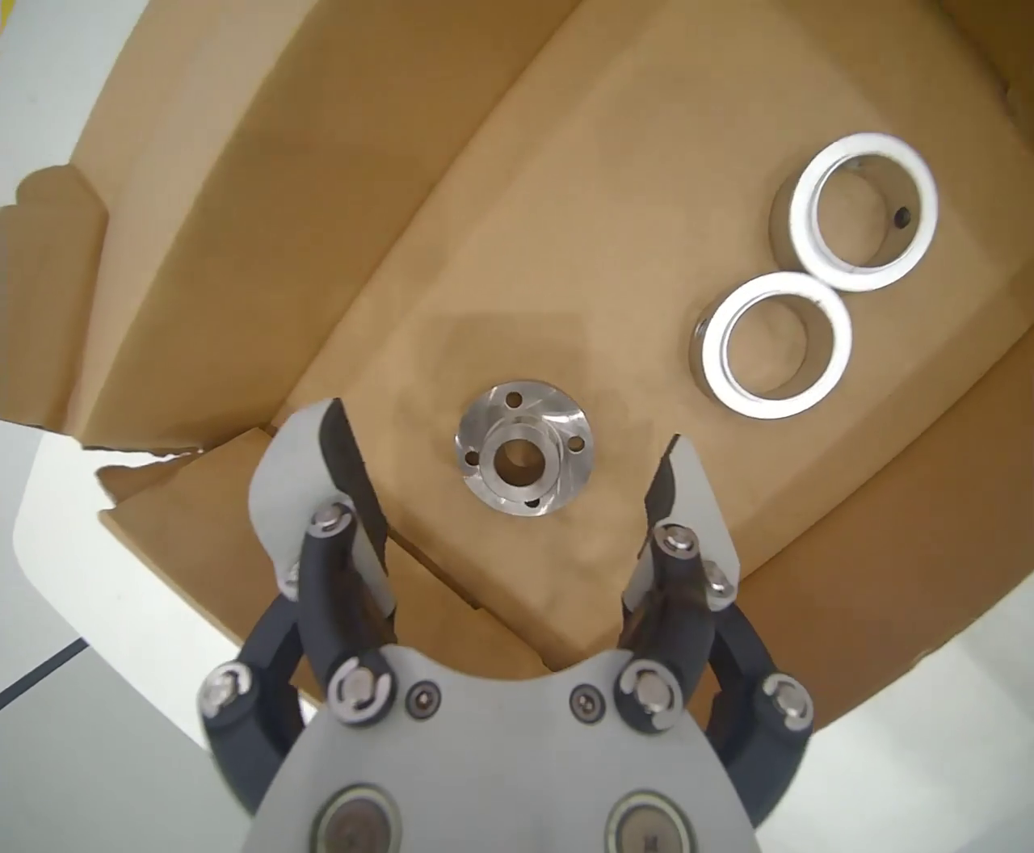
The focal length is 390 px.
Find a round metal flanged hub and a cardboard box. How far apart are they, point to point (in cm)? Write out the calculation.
Round metal flanged hub: at (522, 439), depth ≈ 15.7 cm
Cardboard box: at (400, 208), depth ≈ 13.8 cm
Gap across the image ≈ 9.6 cm
Depth gap = 15.7 - 13.8 = 1.9 cm
Straight-line distance = √(gap across the image² + depth gap²) = √(9.6² + 1.9²) = 9.8 cm
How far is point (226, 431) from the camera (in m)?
0.158
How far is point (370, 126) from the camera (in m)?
0.109
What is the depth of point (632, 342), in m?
0.146
